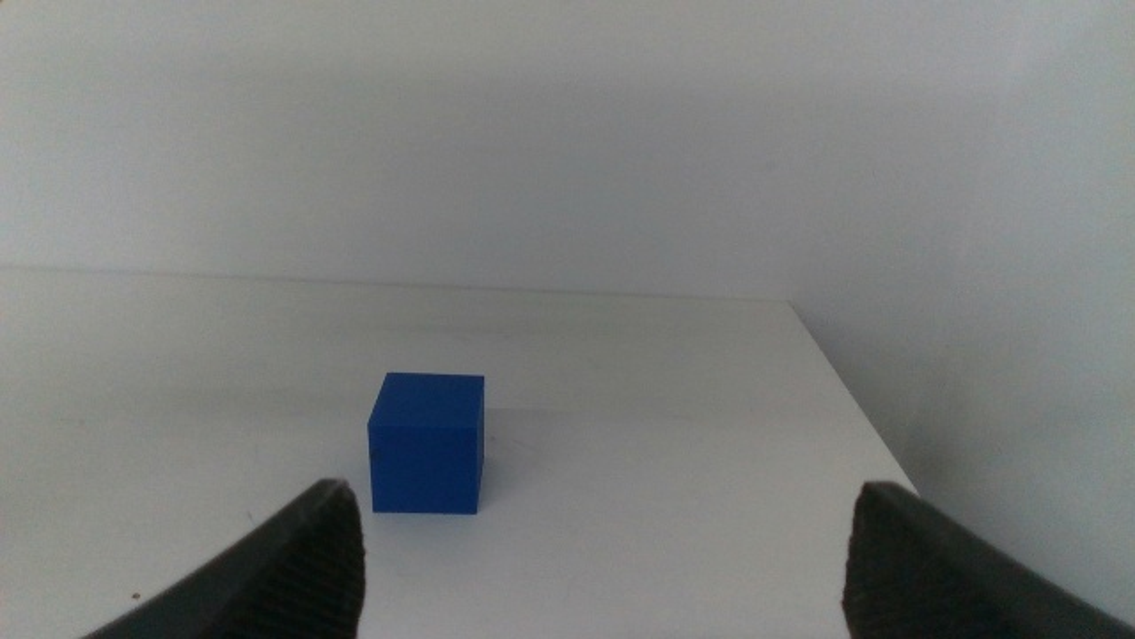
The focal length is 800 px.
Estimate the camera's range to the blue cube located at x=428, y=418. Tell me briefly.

The z-distance from the camera to the blue cube located at x=428, y=418 is 37.7 cm.

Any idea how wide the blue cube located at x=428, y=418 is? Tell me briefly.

In reality, the blue cube located at x=428, y=418 is 5.2 cm wide.

